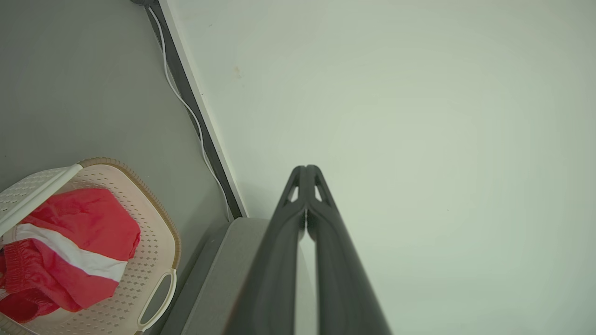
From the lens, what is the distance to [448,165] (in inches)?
24.44

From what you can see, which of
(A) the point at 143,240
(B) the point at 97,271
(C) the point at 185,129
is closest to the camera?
(B) the point at 97,271

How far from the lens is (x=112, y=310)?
0.364 m

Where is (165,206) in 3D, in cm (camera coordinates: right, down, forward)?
(-32.2, 11.5, 56.1)

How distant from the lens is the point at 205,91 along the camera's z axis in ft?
2.043

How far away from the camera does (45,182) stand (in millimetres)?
232

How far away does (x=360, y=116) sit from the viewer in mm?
591

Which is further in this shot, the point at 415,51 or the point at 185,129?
the point at 185,129

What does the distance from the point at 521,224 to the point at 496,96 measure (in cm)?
48.4

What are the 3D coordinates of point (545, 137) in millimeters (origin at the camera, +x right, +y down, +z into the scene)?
(614, -53, 524)

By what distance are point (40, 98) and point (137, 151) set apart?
0.612 ft

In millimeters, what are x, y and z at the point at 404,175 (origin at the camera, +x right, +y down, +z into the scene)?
(322, 46, 669)

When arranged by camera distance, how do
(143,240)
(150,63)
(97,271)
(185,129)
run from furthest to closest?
(185,129), (150,63), (143,240), (97,271)

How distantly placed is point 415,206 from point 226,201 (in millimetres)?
649

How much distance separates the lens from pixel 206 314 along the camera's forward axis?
0.494m

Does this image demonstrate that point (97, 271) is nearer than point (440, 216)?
Yes

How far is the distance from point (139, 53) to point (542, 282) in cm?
151.8

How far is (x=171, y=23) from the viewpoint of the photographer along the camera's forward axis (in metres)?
0.519

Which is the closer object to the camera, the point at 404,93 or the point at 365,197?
the point at 404,93

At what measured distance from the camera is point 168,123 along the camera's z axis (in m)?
0.585

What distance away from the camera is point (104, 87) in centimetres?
42.4

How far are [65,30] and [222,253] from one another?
568 millimetres

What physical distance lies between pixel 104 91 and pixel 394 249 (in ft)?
3.284
